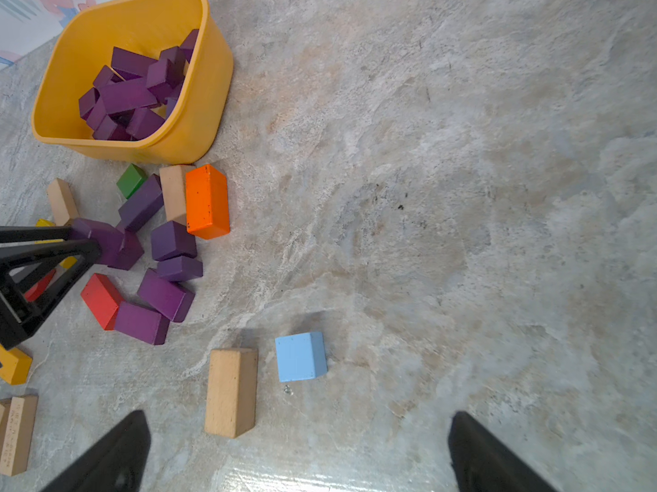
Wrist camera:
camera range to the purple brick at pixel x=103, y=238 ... 31.3 cm
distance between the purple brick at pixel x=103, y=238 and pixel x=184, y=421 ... 19.9 cm
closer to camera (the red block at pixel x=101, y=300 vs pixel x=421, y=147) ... pixel x=421, y=147
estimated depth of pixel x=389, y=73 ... 31.1 cm
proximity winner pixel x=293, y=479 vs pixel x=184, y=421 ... pixel x=293, y=479
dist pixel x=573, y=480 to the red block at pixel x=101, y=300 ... 45.1 cm
